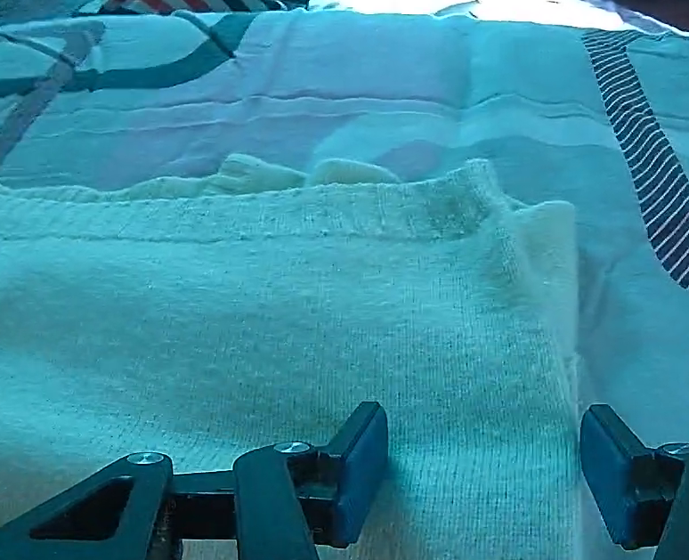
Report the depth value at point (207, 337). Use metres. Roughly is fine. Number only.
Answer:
0.20
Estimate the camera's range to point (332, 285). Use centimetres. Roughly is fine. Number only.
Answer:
21
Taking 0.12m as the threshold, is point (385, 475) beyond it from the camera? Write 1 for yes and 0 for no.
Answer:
1
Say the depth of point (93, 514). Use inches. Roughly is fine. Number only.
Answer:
3
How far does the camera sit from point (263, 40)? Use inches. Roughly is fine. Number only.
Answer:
15
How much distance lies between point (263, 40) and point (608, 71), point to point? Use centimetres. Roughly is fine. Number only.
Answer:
20
